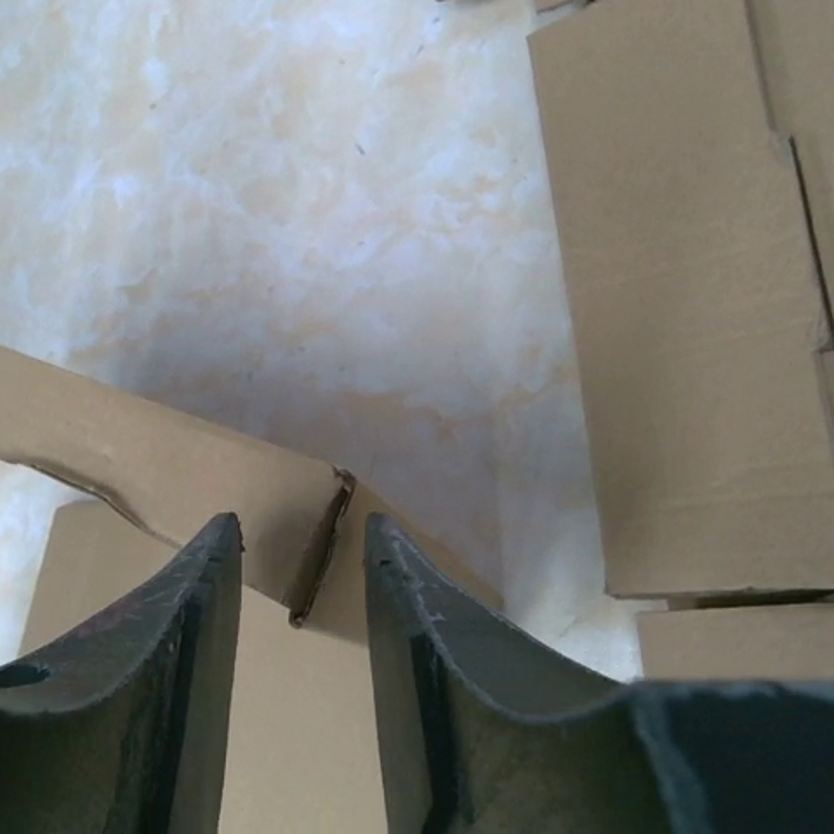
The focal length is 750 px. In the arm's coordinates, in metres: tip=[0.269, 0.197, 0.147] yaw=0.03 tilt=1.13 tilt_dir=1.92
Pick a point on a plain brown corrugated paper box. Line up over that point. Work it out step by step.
Plain brown corrugated paper box: pixel (807, 146)
Spot straight below the gripper: (331, 527)
Gap right in the image ≈ 0.094 m
Gap up in the image ≈ 0.100 m
Image right, in the arm's axes = (cos(yaw), sin(yaw)) = (cos(0.03), sin(0.03)) = (1.000, 0.030)
Image up, in the arm's axes = (-sin(yaw), cos(yaw)) = (-0.030, 1.000)
Move = gap right × image right + gap up × image up = 0.094 × (1.000, 0.030) + 0.100 × (-0.030, 1.000) = (0.091, 0.103) m
New position = tip + move = (0.269, 0.197) + (0.091, 0.103) = (0.360, 0.300) m
Length of the move = √(0.091² + 0.103²) = 0.137 m
Lined up before moving (within 0.02 m)? 0.137 ≥ 0.02, so no
